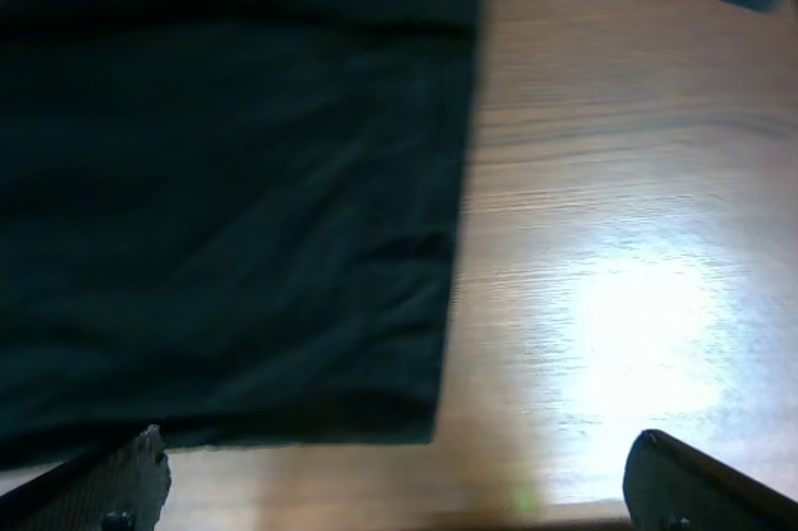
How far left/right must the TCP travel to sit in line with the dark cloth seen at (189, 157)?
About 11.7 cm to the left.
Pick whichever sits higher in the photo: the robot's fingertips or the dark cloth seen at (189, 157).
The dark cloth seen at (189, 157) is higher in the photo.
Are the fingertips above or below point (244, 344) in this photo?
The fingertips appear below point (244, 344) in the photo.
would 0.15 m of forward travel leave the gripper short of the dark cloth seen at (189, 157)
yes
